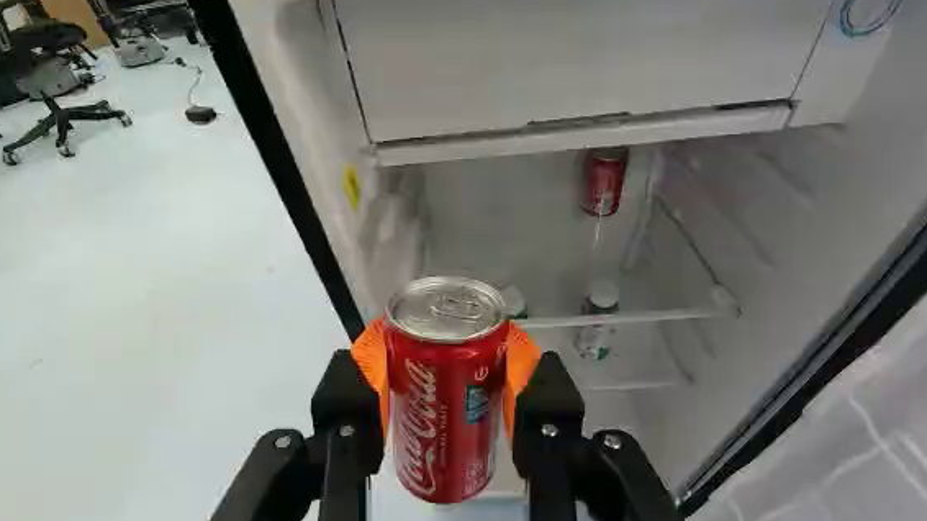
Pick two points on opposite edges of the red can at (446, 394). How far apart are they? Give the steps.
Physical size ≈ 9.9 cm
Endpoints: (446, 277), (446, 502)
Size in the image = 502 - 277 = 225 px
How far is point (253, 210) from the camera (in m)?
1.469
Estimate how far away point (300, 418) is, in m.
0.844
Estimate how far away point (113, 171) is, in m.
1.876
